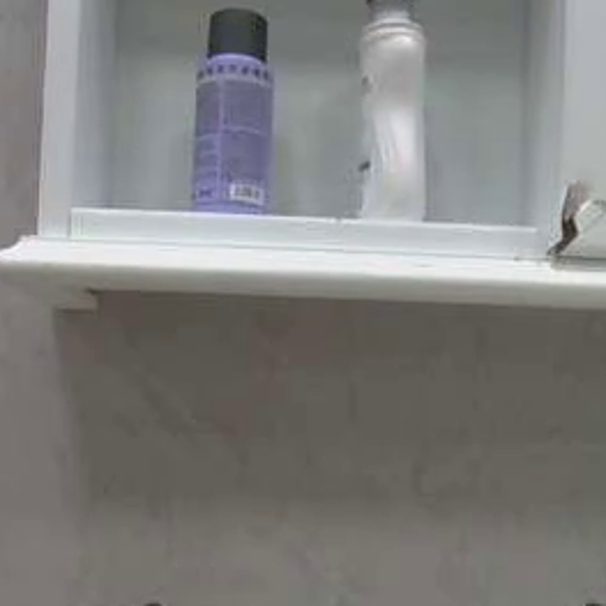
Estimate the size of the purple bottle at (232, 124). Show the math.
Actual span ≈ 11.6 cm
Endpoints: (230, 210), (237, 10)
Span in pixels = √((237 - 230)² + (210 - 10)²) = 200 px
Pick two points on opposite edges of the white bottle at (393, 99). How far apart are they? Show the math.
Actual span ≈ 3.3 cm
Endpoints: (365, 99), (422, 99)
Span in pixels = 422 - 365 = 57 px
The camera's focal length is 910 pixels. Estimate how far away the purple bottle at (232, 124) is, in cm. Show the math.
Distance = focal length · actual span / span in pixels = 910 · 11.6 / 200 = 52.8 cm
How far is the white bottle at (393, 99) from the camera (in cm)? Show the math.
Distance = focal length · actual span / span in pixels = 910 · 3.3 / 57 = 52.7 cm
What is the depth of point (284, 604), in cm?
58.1
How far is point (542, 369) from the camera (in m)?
0.59
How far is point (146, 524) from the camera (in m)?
0.58
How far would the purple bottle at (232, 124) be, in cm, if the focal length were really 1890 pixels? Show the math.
Distance = focal length · actual span / span in pixels = 1890 · 11.6 / 200 = 109.6 cm
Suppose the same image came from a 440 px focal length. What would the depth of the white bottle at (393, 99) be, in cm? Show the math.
Distance = focal length · actual span / span in pixels = 440 · 3.3 / 57 = 25.5 cm
